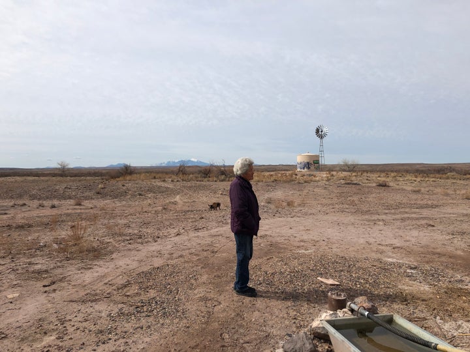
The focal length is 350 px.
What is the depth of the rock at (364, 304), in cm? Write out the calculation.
Endpoints: (353, 300), (378, 313)
Actual span ~ 32.3 cm
Span in the image = sqrt((378 - 353)**2 + (313 - 300)**2) = 28 px
Distance = focal length * actual span / span in the image = 350 * 32.3 / 28 = 403.7 cm
